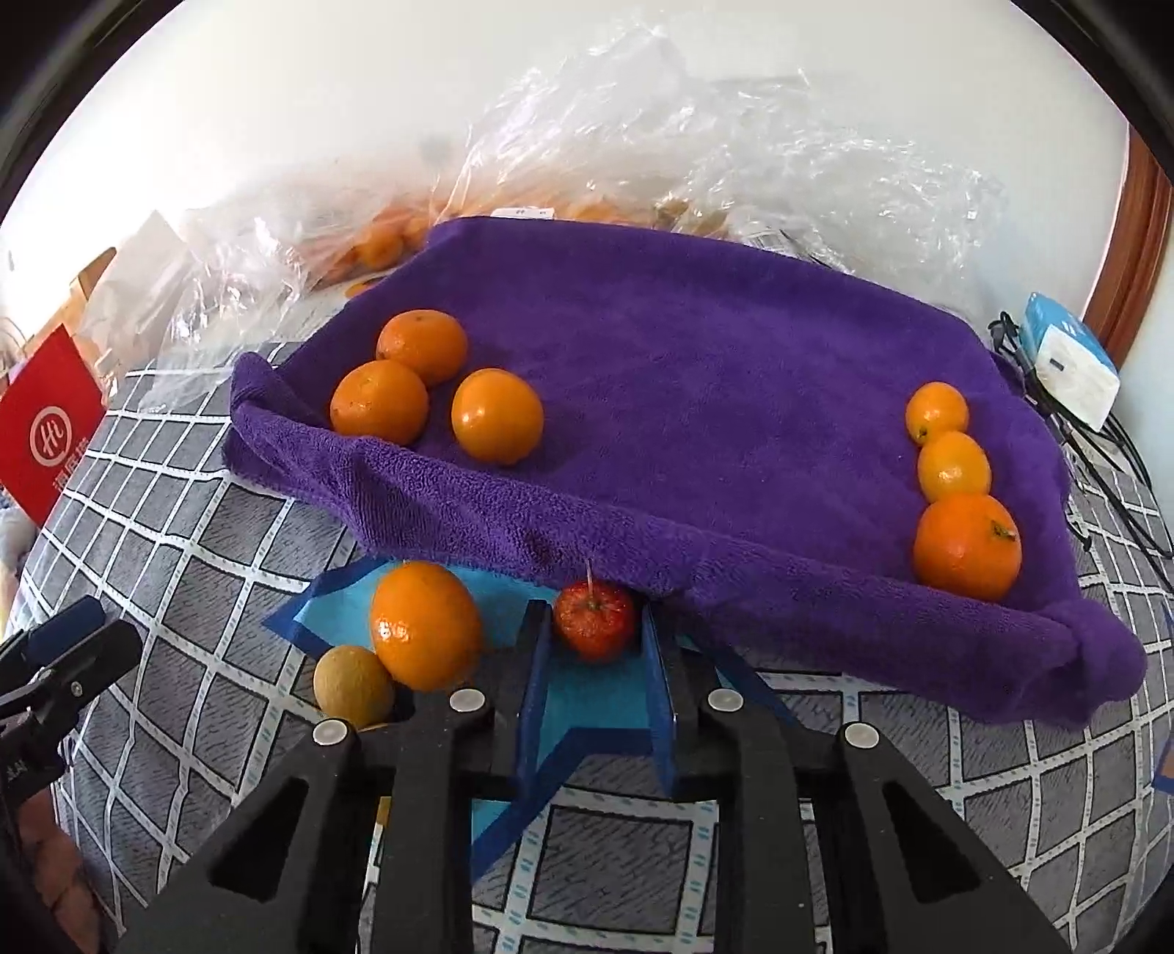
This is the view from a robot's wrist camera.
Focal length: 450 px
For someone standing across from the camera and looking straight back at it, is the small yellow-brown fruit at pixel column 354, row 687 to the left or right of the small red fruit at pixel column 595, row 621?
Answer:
right
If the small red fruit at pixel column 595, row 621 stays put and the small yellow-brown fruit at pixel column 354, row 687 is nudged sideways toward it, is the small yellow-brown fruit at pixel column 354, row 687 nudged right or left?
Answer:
right
